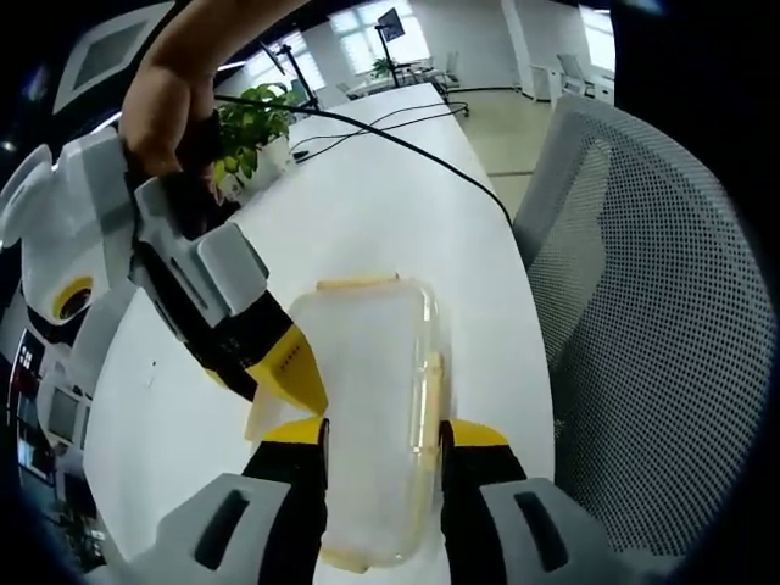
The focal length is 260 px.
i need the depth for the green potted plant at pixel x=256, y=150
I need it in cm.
~54.2 cm.
